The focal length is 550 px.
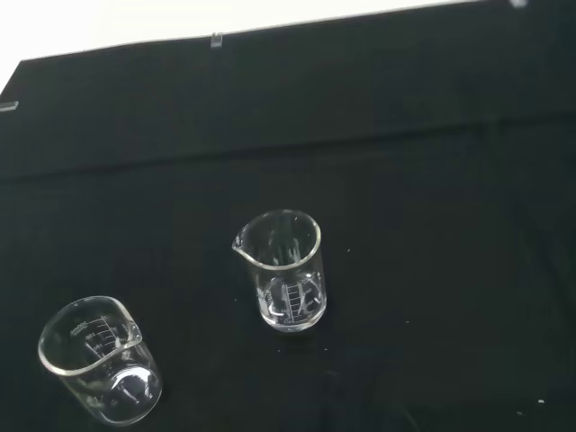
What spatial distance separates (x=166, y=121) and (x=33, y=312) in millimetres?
333

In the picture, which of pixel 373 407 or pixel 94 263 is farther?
pixel 94 263

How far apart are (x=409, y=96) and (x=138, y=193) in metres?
0.39

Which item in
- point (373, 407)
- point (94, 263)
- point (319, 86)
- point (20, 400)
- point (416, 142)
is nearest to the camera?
point (373, 407)

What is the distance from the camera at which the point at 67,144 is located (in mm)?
770

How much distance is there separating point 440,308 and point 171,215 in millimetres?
318

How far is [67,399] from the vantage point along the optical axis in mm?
483

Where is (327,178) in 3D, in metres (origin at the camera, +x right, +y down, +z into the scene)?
(0.044, -0.046, 0.655)

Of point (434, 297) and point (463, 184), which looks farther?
point (463, 184)

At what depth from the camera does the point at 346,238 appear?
1.911 feet

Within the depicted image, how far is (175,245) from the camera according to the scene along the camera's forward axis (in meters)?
0.60

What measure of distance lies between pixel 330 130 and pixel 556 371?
1.310 feet

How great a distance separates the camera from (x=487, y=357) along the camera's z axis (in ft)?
1.53

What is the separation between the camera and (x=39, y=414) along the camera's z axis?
1.560 feet

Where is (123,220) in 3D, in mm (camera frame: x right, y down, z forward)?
(-194, 5, 643)

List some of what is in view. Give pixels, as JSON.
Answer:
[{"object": "beaker", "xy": [283, 270]}]

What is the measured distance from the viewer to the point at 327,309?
0.52m

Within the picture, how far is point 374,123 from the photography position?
2.373 ft
